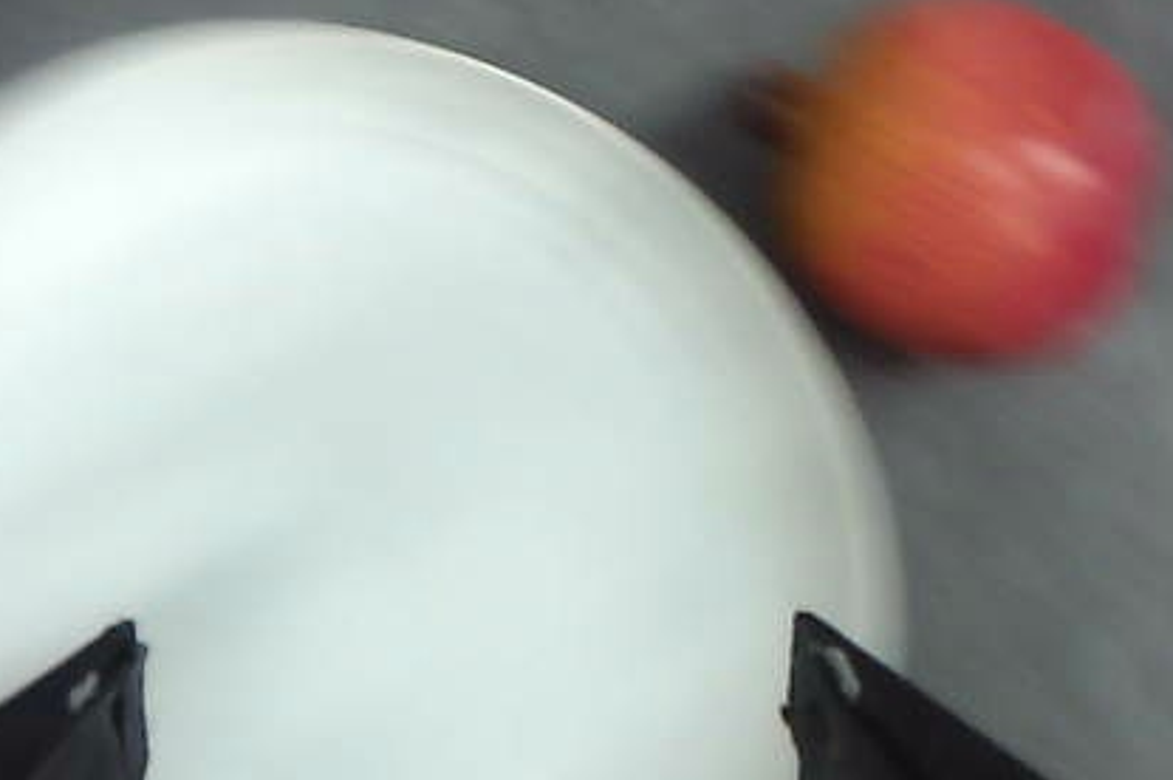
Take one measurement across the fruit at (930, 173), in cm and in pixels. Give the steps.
True size ~ 7.8 cm
Endpoints: (781, 173), (1157, 173)
Size in the image = 1157 - 781 = 376 px
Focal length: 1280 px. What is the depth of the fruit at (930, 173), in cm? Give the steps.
Depth = focal length * true size / size in the image = 1280 * 7.8 / 376 = 26.6 cm
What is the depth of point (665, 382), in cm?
29.5
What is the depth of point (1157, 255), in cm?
35.5
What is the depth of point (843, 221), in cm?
27.5
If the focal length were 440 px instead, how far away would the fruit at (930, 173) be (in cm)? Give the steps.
Depth = focal length * true size / size in the image = 440 * 7.8 / 376 = 9.1 cm
